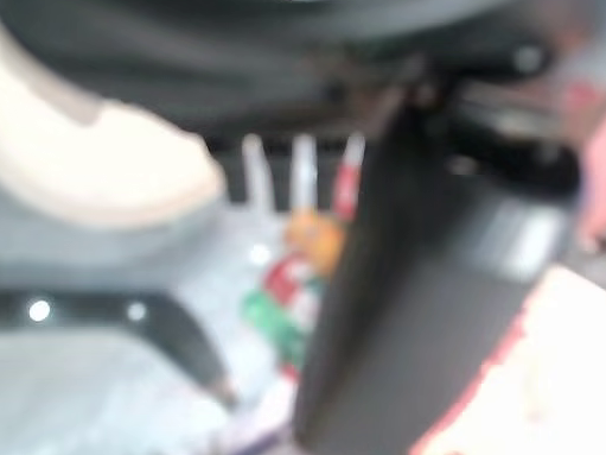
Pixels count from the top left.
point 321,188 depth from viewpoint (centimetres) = 15.6
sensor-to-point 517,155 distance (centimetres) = 4.8
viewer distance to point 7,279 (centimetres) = 23.4
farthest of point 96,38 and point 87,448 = point 87,448
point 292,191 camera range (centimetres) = 18.3
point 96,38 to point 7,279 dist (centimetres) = 25.3
